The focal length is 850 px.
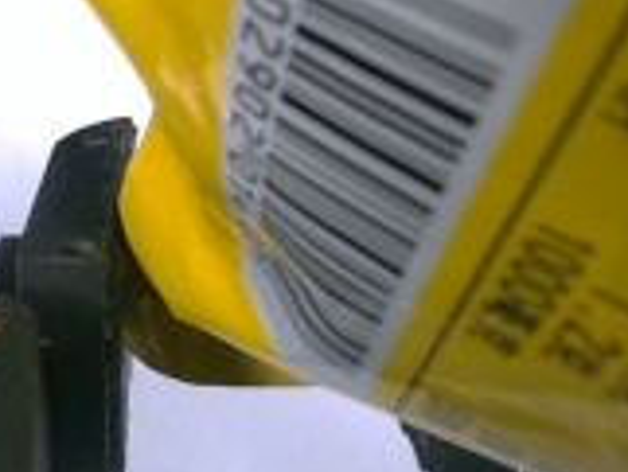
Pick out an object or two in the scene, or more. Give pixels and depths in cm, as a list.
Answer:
- bag (567,72): 4.3 cm

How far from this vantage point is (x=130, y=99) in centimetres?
28.6

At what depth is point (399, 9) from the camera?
45mm

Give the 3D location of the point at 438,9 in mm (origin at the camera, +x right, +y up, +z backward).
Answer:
(6, 12, -44)

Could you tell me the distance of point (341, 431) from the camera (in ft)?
0.717

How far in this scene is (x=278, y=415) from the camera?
0.731 feet

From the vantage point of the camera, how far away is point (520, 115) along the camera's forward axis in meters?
0.045

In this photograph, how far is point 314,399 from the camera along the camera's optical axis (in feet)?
0.733

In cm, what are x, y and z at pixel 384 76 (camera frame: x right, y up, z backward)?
(0.4, 0.9, -4.8)

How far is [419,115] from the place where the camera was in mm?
48

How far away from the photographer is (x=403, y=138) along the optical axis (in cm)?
5.0
